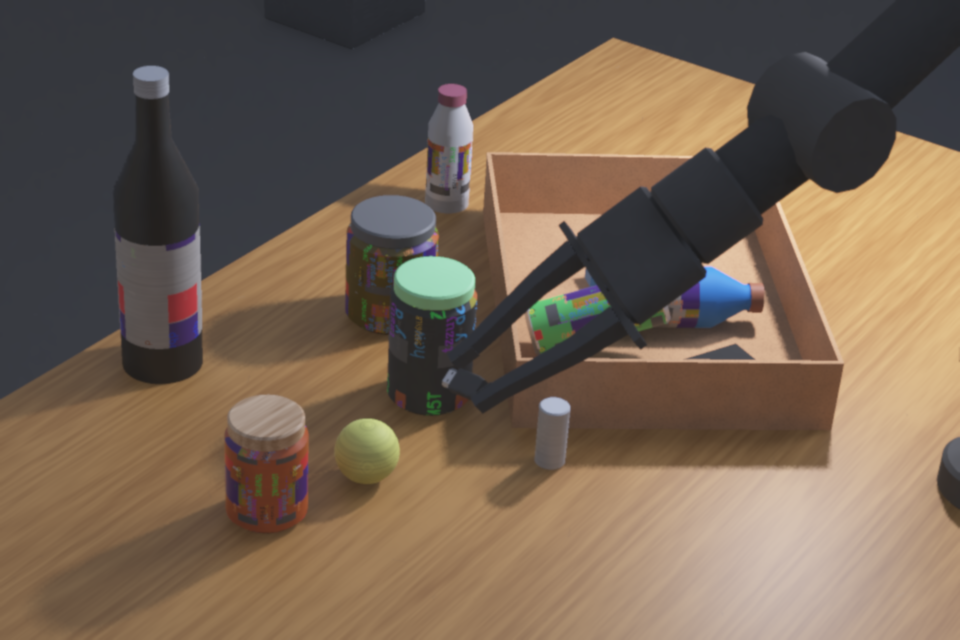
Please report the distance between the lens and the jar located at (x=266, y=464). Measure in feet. 5.1 feet
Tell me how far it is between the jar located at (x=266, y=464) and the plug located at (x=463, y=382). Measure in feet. 0.9 feet
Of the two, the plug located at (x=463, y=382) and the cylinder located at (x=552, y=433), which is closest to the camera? the plug
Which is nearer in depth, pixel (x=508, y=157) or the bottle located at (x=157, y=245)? the bottle located at (x=157, y=245)
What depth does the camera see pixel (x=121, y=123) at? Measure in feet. 12.0 feet
